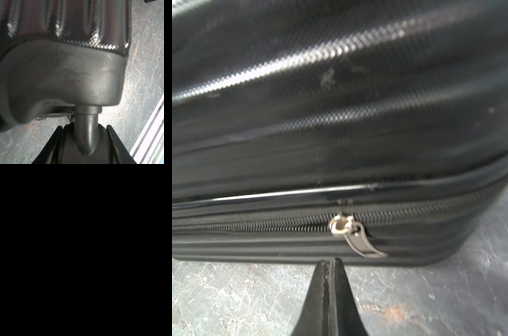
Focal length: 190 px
fingers to the zippers at (236, 227) how far
No need to be exact. Write numbers in words.
six centimetres

what correction lines the end effector up with the zipper at (266, 225)? horizontal and vertical
No need to be exact. Write numbers in words.
left by four centimetres / up by one centimetre

How far forward of the tool tip is the zipper at (266, 225), along the tool axis? No need to be exact. Write numbers in words.
two centimetres

